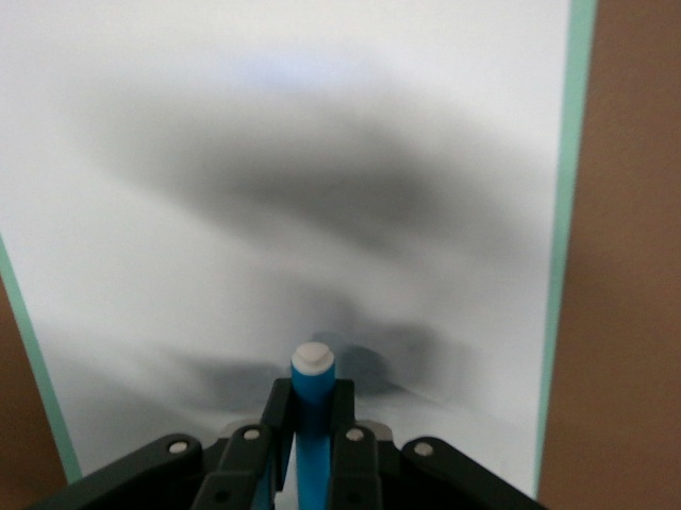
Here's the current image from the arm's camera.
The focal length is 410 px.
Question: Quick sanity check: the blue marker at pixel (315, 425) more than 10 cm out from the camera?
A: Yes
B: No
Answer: A

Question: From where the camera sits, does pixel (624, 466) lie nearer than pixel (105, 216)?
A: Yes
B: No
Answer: B

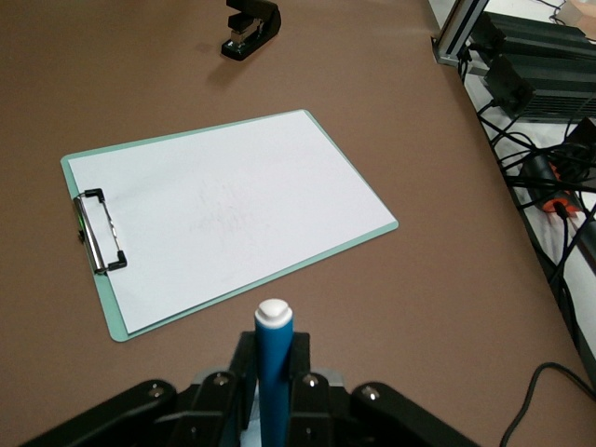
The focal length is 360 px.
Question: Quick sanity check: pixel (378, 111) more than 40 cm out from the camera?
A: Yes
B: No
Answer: A

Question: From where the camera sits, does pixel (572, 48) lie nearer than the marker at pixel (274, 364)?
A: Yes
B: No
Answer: B

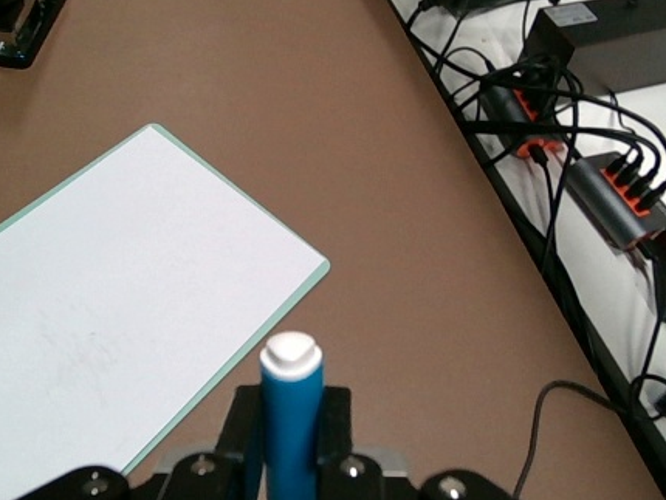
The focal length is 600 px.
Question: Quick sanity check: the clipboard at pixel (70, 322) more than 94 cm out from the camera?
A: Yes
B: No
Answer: B

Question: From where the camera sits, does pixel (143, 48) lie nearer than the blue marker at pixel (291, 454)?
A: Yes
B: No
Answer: B

